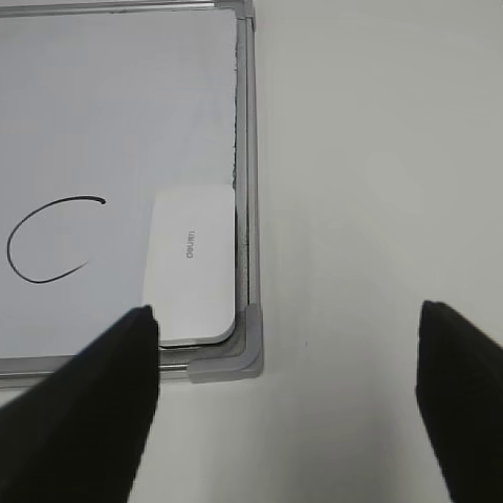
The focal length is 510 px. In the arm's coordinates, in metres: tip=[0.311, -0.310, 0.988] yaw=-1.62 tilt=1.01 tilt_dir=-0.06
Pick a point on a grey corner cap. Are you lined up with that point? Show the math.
Grey corner cap: at (243, 366)
Spot straight below the gripper: (278, 480)
Gap right in the image ≈ -0.022 m
Gap up in the image ≈ 0.066 m
Image right, in the arm's axes = (cos(yaw), sin(yaw)) = (cos(-1.62), sin(-1.62)) = (-0.049, -0.999)
Image up, in the arm's axes = (-sin(yaw), cos(yaw)) = (0.999, -0.049)
Move = gap right × image right + gap up × image up = -0.022 × (-0.049, -0.999) + 0.066 × (0.999, -0.049) = (0.067, 0.019) m
Goal = tip + move = (0.311, -0.310) + (0.067, 0.019) = (0.378, -0.291) m
Length of the move = √(0.067² + 0.019²) = 0.070 m
Lined up (within 0.02 m)? 0.070 ≥ 0.02, so no
